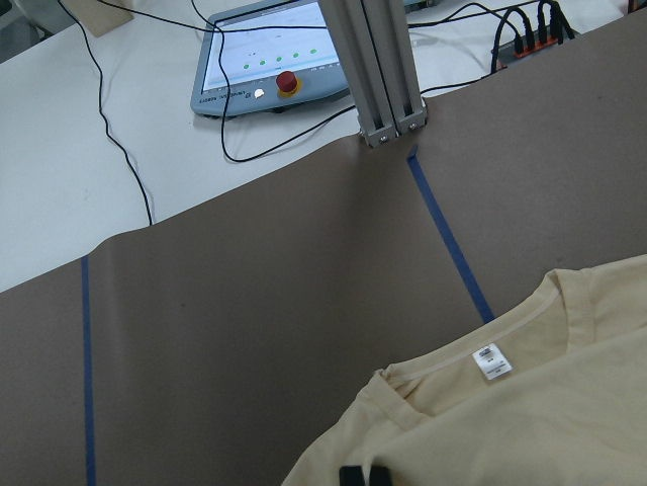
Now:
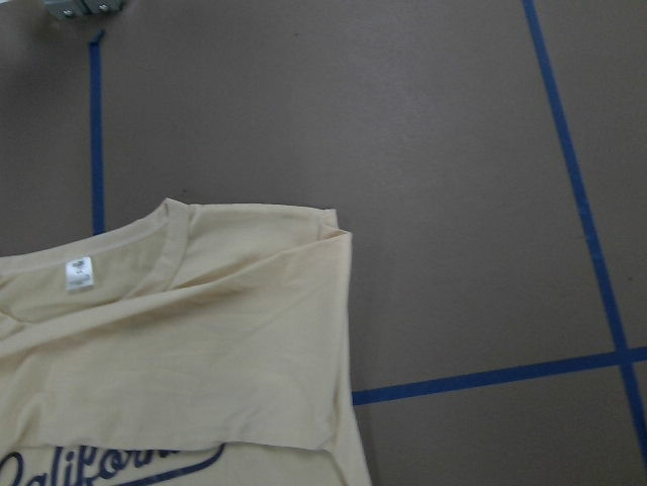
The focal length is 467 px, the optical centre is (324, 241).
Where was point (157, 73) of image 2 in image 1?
[483, 164]
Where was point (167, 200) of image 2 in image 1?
[553, 272]
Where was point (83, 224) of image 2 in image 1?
[472, 313]
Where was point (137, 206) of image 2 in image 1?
[520, 284]
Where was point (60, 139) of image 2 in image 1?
[416, 243]
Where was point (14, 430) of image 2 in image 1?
out of view
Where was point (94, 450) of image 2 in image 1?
out of view
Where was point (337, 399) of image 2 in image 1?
out of view
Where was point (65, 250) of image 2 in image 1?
[465, 342]
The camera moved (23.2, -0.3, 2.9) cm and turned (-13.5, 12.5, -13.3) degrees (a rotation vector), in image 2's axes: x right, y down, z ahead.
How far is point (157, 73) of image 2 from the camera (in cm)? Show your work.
Same point in image 1: (483, 164)
Lens distortion: small
With the camera's turn undone = (483, 164) rotated by (13.5, -12.5, 13.3) degrees = (408, 81)
Shift in x = 408 - 157 = 251 px
Pixels from centre = 408 - 324 = 84 px
Depth = (focal length * move right - pixels from centre * move ahead) / shift = (467 * 23.2 - 84 * 2.9) / 251 = (10834.4 - 243.6) / 251 = 10590.8 / 251 = 42.2 cm
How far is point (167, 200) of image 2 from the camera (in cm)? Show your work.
Same point in image 1: (553, 272)
Lens distortion: small
With the camera's turn undone = (553, 272) rotated by (13.5, -12.5, 13.3) degrees = (438, 201)
Shift in x = 438 - 167 = 271 px
Pixels from centre = 438 - 324 = 114 px
Depth = (focal length * move right - pixels from centre * move ahead) / shift = (467 * 23.2 - 114 * 2.9) / 271 = (10834.4 - 330.6) / 271 = 10503.8 / 271 = 38.8 cm
